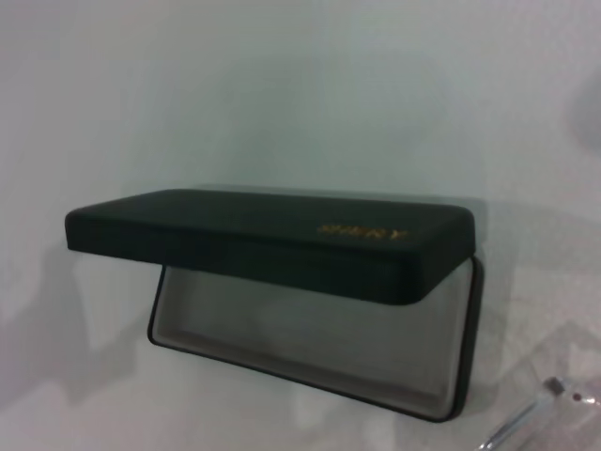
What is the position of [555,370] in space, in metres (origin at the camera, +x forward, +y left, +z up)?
(0.204, -0.088, -0.051)

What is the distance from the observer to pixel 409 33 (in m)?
0.261

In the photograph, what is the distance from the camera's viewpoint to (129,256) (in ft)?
0.732

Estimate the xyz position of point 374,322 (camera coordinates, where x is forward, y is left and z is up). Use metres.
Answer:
(0.242, -0.029, -0.041)

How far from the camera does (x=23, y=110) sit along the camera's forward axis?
43.0 cm

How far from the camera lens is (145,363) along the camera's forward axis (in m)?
0.309

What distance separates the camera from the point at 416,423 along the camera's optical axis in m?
0.226

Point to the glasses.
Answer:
(526, 424)

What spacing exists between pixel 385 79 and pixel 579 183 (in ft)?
0.319

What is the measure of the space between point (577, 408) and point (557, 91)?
0.386 feet

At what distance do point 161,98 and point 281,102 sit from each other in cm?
9.2

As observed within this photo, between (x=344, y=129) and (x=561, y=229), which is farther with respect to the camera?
(x=344, y=129)

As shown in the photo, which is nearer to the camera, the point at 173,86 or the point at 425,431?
the point at 425,431

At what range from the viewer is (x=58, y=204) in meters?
0.380

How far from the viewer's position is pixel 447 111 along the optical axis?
0.801 feet

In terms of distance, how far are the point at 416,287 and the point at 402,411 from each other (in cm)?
7.9

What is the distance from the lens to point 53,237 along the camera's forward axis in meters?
0.376

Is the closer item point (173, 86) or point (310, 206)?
point (310, 206)
